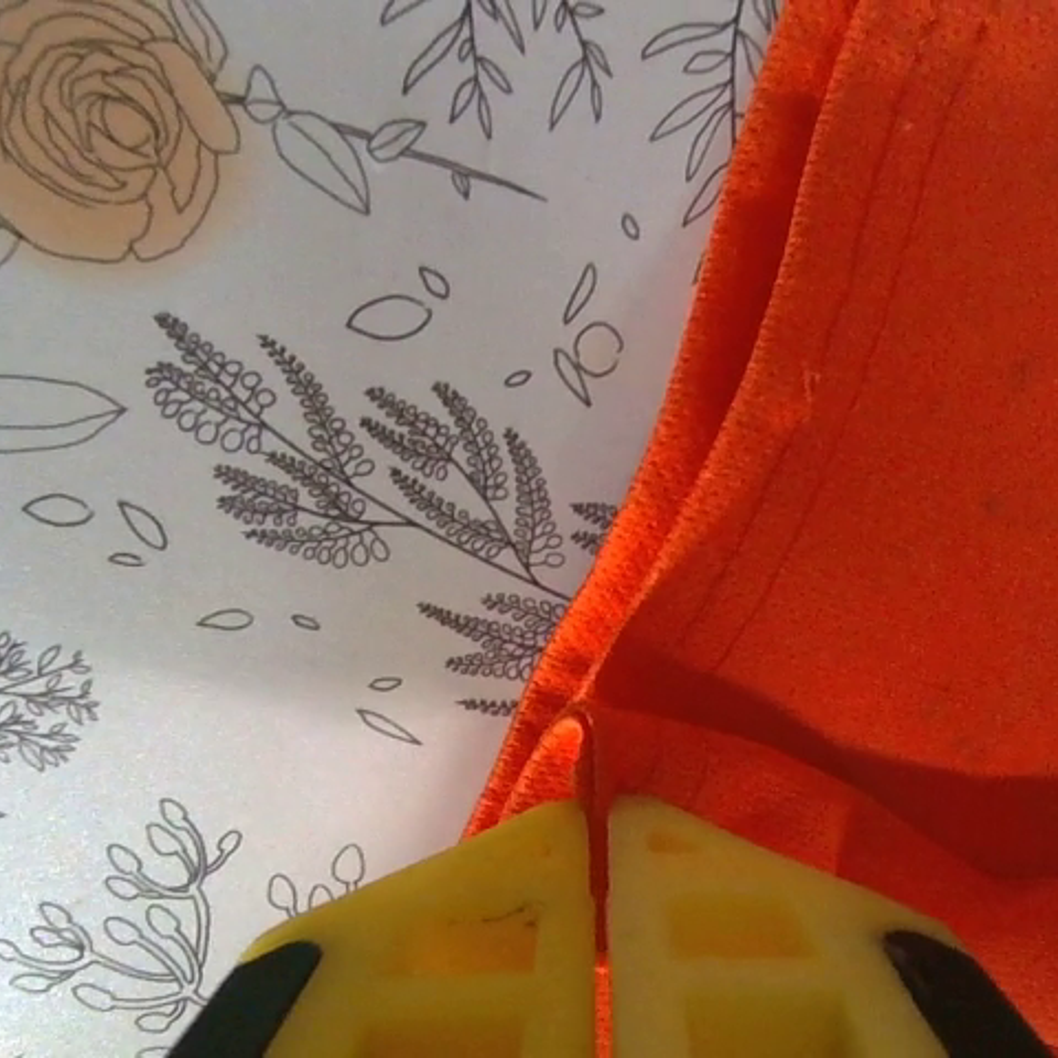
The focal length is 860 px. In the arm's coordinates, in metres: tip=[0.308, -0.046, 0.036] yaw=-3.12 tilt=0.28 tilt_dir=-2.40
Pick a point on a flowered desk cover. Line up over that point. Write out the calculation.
Flowered desk cover: at (281, 307)
Going straight down, the gripper lands at: (583, 795)
Error right in the picture: about -0.031 m
Error up in the picture: about 0.057 m
Picture right, in the arm's axes = (cos(yaw), sin(yaw)) = (cos(-3.12), sin(-3.12)) = (-1.000, -0.022)
Picture up, in the arm's axes = (-sin(yaw), cos(yaw)) = (0.022, -1.000)
Move = error right * picture right + error up * picture up = -0.031 * (-1.000, -0.022) + 0.057 * (0.022, -1.000) = (0.032, -0.056) m
Target = tip + move = (0.308, -0.046) + (0.032, -0.056) = (0.340, -0.102) m
Distance to move = sqrt(0.032^2 + (-0.056)^2) = 0.064 m
Lined up before moving (within 0.02 m)? 0.064 >= 0.02, so no
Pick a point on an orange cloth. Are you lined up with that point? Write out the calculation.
Orange cloth: at (926, 616)
Going straight down, the gripper lands at: (583, 795)
Error right in the picture: about 0.047 m
Error up in the picture: about 0.016 m
Picture right, in the arm's axes = (cos(yaw), sin(yaw)) = (cos(-3.12), sin(-3.12)) = (-1.000, -0.022)
Picture up, in the arm's axes = (-sin(yaw), cos(yaw)) = (0.022, -1.000)
Move = error right * picture right + error up * picture up = 0.047 * (-1.000, -0.022) + 0.016 * (0.022, -1.000) = (-0.047, -0.017) m
Target = tip + move = (0.308, -0.046) + (-0.047, -0.017) = (0.261, -0.063) m
Distance to move = sqrt((-0.047)^2 + (-0.017)^2) = 0.050 m
Lined up (within 0.02 m)? 0.050 >= 0.02, so no
